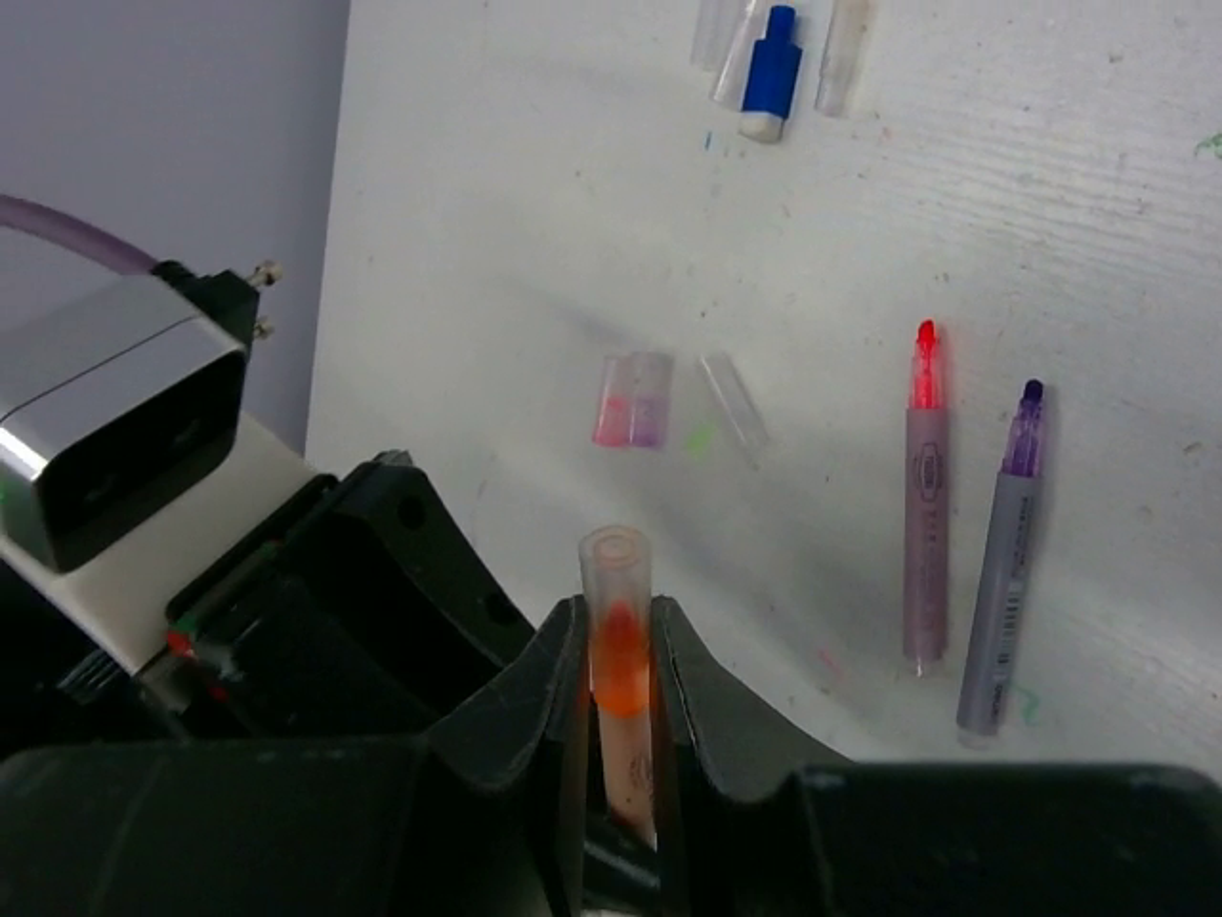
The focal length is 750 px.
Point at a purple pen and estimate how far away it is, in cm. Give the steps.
Position in the image: (1003, 572)
Opposite edges: (976, 736), (1038, 380)
Apparent span = √((1038 - 976)² + (736 - 380)²) = 361 px
Actual span ≈ 10.1 cm
Distance from the camera = focal length × actual span / apparent span = 750 × 10.1 / 361 = 21.0 cm
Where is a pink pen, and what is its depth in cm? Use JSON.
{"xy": [927, 543], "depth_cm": 22.0}
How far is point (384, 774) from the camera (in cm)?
3.6
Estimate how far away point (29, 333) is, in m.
0.120
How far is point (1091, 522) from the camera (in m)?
0.194
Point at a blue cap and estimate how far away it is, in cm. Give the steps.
Position in the image: (774, 58)
Opposite edges: (754, 56), (798, 65)
Apparent span = √((798 - 754)² + (65 - 56)²) = 45 px
Actual span ≈ 1.5 cm
Distance from the camera = focal length × actual span / apparent span = 750 × 1.5 / 45 = 25.0 cm
